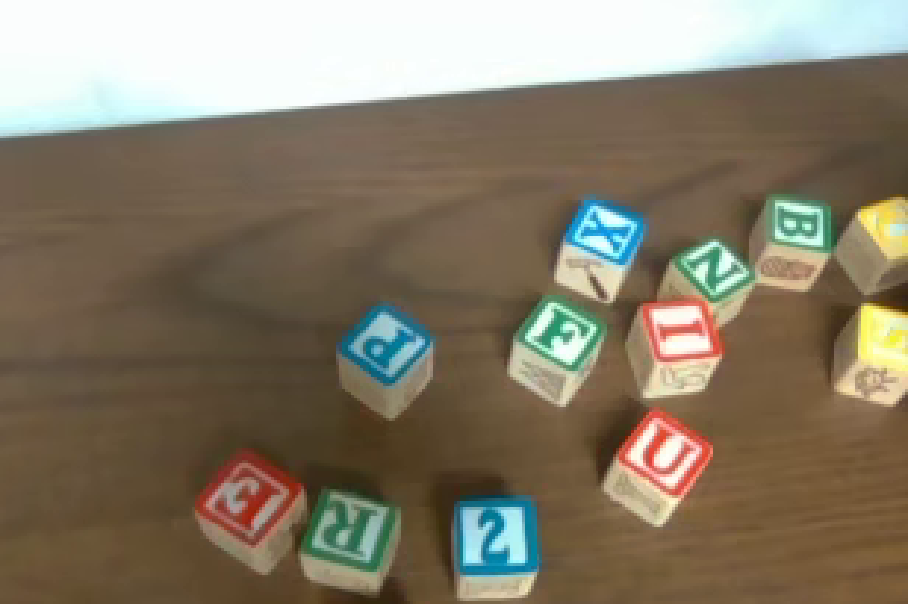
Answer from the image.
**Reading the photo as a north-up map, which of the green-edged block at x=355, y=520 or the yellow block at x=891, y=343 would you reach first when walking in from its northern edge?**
the yellow block

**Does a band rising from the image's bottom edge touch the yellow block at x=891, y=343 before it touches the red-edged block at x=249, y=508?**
no

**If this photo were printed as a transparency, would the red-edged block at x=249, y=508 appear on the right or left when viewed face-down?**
right

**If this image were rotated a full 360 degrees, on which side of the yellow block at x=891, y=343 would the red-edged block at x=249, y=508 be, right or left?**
left

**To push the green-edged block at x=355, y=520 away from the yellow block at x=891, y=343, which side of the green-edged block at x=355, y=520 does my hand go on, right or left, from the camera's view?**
right

